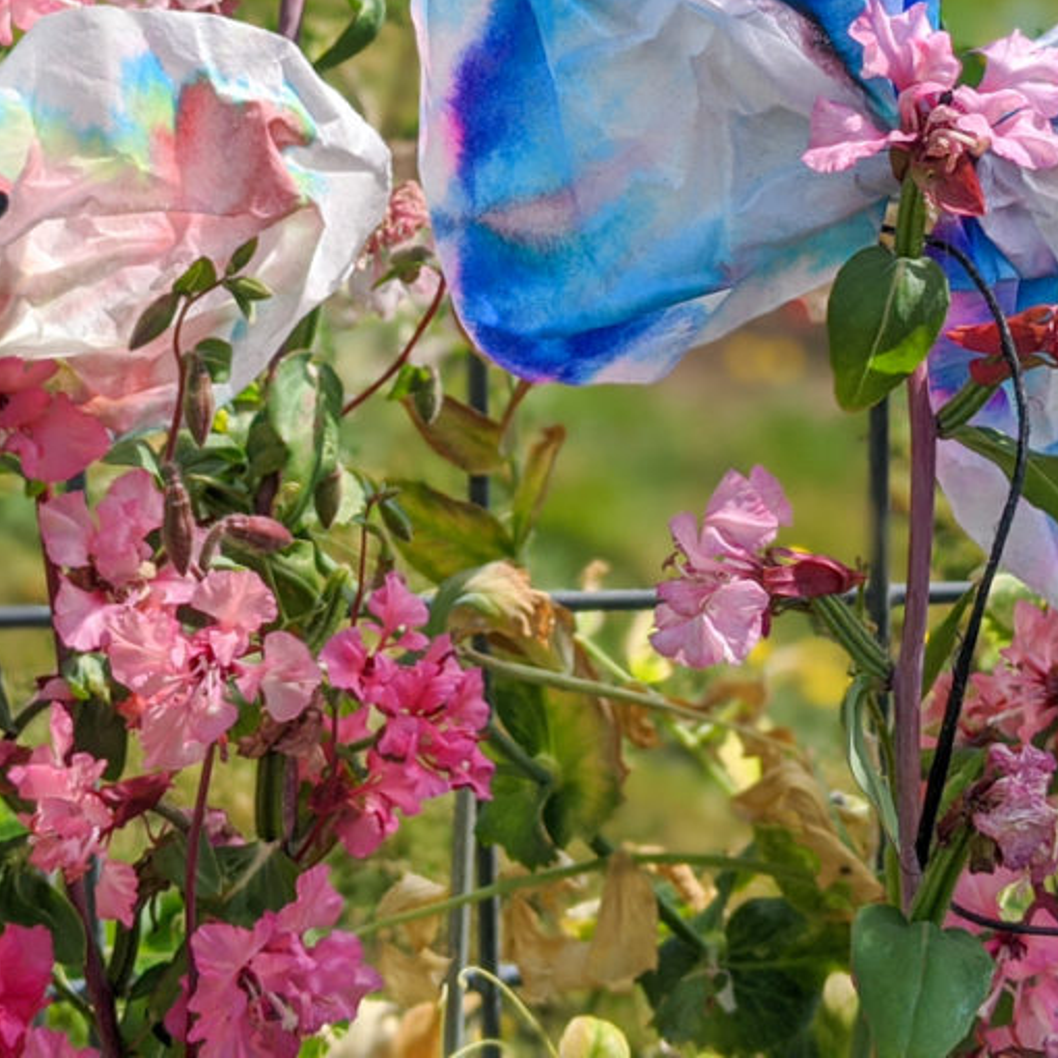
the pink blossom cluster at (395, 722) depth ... 592 mm
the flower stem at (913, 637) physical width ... 3 mm
